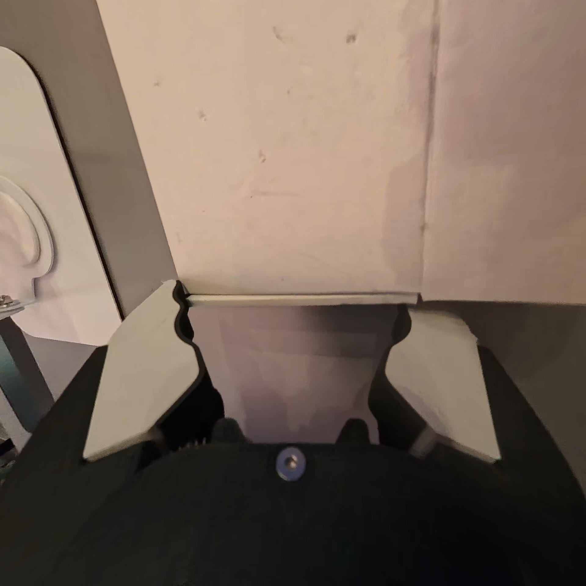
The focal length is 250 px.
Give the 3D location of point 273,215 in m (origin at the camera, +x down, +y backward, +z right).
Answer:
(-0.029, -0.093, -0.008)

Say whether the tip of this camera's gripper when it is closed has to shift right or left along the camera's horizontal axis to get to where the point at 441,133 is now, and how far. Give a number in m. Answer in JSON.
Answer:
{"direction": "right", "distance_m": 0.042}

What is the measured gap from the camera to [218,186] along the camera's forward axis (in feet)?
0.311

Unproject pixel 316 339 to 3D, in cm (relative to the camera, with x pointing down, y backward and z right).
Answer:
(3.2, -17.0, 1.6)

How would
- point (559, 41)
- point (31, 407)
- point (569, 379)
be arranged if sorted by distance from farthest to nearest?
point (31, 407)
point (569, 379)
point (559, 41)

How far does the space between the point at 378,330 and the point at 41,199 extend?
27.5 centimetres

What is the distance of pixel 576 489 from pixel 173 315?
4.53 inches

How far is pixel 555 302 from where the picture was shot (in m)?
0.074

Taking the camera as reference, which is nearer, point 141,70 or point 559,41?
point 559,41

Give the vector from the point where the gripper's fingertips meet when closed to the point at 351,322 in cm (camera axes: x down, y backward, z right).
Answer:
(2.9, -1.5, 3.7)

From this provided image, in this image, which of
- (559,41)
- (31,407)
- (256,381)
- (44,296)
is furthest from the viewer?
(31,407)

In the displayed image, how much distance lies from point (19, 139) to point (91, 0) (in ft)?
0.368

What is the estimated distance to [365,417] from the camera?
0.180m

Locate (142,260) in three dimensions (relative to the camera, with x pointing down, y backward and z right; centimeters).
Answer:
(-2.5, -19.2, -11.7)

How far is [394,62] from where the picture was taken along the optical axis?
6.7 centimetres

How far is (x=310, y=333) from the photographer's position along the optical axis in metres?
0.170

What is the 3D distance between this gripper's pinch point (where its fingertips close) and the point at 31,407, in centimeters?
46.1

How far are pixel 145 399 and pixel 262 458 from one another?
0.120 ft

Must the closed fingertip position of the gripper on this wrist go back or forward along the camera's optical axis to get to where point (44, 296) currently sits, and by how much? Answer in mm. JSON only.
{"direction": "forward", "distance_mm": 98}

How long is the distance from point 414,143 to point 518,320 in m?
0.115

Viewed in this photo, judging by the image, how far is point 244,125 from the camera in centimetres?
8.4

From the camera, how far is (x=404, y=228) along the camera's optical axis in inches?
3.17

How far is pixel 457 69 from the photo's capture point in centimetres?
6.3

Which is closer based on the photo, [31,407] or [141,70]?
[141,70]

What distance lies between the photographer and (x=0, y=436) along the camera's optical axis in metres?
2.335

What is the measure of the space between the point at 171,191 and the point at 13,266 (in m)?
0.250

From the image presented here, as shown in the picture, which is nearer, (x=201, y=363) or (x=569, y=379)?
(x=201, y=363)
